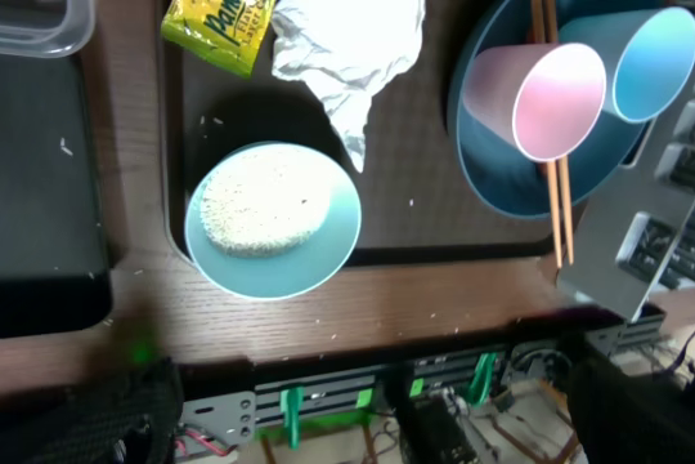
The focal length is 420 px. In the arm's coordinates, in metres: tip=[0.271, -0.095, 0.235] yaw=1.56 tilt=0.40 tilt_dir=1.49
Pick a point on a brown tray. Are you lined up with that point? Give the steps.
Brown tray: pixel (445, 230)
Going straight down, the gripper lands at: (240, 130)
Error right in the picture: about 0.178 m
Error up in the picture: about -0.111 m
Picture right, in the arm's axes = (cos(yaw), sin(yaw)) = (cos(1.56), sin(1.56)) = (0.011, 1.000)
Picture up, in the arm's axes = (-sin(yaw), cos(yaw)) = (-1.000, 0.011)
Move = error right * picture right + error up * picture up = 0.178 * (0.011, 1.000) + (-0.111) * (-1.000, 0.011) = (0.113, 0.177) m
Target = tip + move = (0.271, -0.095) + (0.113, 0.177) = (0.384, 0.082) m
Length of the move = sqrt(0.113^2 + 0.177^2) = 0.210 m
Lined up (within 0.02 m)? 0.210 >= 0.02, so no
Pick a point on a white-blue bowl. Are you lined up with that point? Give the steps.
White-blue bowl: pixel (277, 277)
Going straight down, the gripper lands at: (240, 130)
Error right in the picture: about 0.010 m
Error up in the picture: about -0.108 m
Picture right, in the arm's axes = (cos(yaw), sin(yaw)) = (cos(1.56), sin(1.56)) = (0.011, 1.000)
Picture up, in the arm's axes = (-sin(yaw), cos(yaw)) = (-1.000, 0.011)
Move = error right * picture right + error up * picture up = 0.010 * (0.011, 1.000) + (-0.108) * (-1.000, 0.011) = (0.108, 0.009) m
Target = tip + move = (0.271, -0.095) + (0.108, 0.009) = (0.379, -0.086) m
Length of the move = sqrt(0.108^2 + 0.009^2) = 0.108 m
Lined up (within 0.02 m)? 0.108 >= 0.02, so no
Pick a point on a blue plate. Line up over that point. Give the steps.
Blue plate: pixel (506, 181)
Going straight down, the gripper lands at: (240, 130)
Error right in the picture: about 0.231 m
Error up in the picture: about -0.063 m
Picture right, in the arm's axes = (cos(yaw), sin(yaw)) = (cos(1.56), sin(1.56)) = (0.011, 1.000)
Picture up, in the arm's axes = (-sin(yaw), cos(yaw)) = (-1.000, 0.011)
Move = error right * picture right + error up * picture up = 0.231 * (0.011, 1.000) + (-0.063) * (-1.000, 0.011) = (0.066, 0.230) m
Target = tip + move = (0.271, -0.095) + (0.066, 0.230) = (0.337, 0.135) m
Length of the move = sqrt(0.066^2 + 0.230^2) = 0.239 m
Lined up before the move (within 0.02 m)? 0.239 >= 0.02, so no
